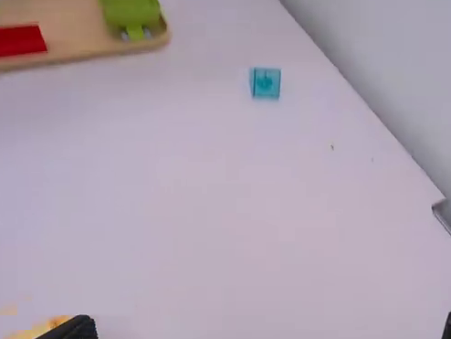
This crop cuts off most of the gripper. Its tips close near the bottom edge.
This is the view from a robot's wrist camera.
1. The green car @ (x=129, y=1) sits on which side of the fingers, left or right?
To grasp the green car @ (x=129, y=1), the jaws have to slide left.
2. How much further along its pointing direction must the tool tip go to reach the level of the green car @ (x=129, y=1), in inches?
Ignoring sideways offset, the green car @ (x=129, y=1) is ahead of the fingertips along the tool axis by 16.0 inches.
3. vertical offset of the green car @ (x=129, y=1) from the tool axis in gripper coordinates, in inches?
For the arm to point straight at the green car @ (x=129, y=1), its up/down shift in the gripper's frame is 4.1 inches up.
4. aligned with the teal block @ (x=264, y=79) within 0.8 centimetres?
no
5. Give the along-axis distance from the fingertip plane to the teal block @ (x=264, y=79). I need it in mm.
In the pointing direction, the distance still to close between the jaws and the teal block @ (x=264, y=79) is 370 millimetres.
